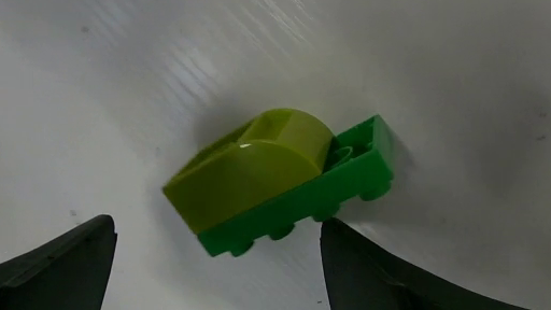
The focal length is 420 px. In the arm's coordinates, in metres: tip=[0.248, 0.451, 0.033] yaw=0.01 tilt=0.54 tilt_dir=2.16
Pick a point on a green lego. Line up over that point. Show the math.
Green lego: at (357, 167)
Where the gripper would land: (215, 226)
Gap right in the image ≈ 0.045 m
Gap up in the image ≈ 0.035 m
Image right, in the arm's axes = (cos(yaw), sin(yaw)) = (cos(0.01), sin(0.01)) = (1.000, 0.010)
Image up, in the arm's axes = (-sin(yaw), cos(yaw)) = (-0.010, 1.000)
Move = gap right · image right + gap up · image up = 0.045 · (1.000, 0.010) + 0.035 · (-0.010, 1.000) = (0.045, 0.035) m
Goal = tip + move = (0.248, 0.451) + (0.045, 0.035) = (0.293, 0.486) m
Distance to move = √(0.045² + 0.035²) = 0.057 m
Already lined up (within 0.02 m)? 0.057 ≥ 0.02, so no
